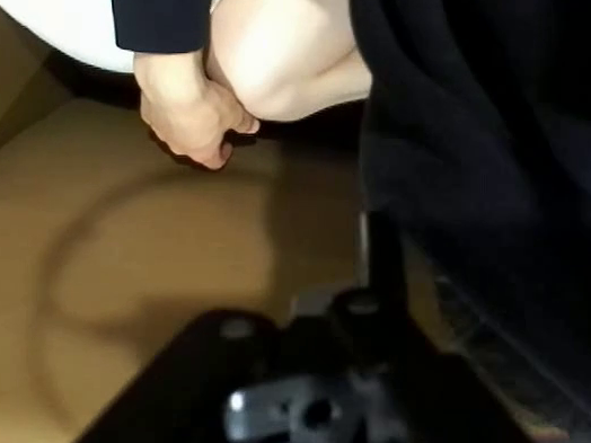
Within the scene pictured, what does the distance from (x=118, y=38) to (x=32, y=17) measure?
0.113 m

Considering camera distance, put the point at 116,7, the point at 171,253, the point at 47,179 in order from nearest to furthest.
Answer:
the point at 116,7 < the point at 171,253 < the point at 47,179

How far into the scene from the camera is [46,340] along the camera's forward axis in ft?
2.233

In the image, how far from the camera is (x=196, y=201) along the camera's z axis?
0.773m

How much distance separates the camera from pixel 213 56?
698 millimetres

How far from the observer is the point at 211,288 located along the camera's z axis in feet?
2.317

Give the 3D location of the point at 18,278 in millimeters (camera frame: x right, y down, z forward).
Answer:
(-228, 47, 717)

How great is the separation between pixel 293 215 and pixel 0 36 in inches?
13.07

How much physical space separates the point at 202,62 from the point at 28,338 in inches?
10.34

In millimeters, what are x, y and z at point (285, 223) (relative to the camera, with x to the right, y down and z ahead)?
(-8, 2, 755)

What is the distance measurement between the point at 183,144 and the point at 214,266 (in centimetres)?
10.7

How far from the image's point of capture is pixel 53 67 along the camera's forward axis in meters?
0.937

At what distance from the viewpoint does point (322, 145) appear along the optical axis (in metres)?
0.847

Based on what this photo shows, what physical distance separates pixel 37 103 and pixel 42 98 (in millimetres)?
11

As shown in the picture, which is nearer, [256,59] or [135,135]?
[256,59]

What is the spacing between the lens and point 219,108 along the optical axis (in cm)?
69.3

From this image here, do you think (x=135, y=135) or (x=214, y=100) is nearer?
(x=214, y=100)

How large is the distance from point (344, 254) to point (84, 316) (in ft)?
0.725

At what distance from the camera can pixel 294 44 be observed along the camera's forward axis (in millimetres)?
702

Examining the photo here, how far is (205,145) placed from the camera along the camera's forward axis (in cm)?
71.4

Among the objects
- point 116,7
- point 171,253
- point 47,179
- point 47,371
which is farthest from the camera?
point 47,179

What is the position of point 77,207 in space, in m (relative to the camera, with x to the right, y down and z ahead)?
(-0.195, -0.013, 0.767)

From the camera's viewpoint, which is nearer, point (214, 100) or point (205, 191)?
point (214, 100)
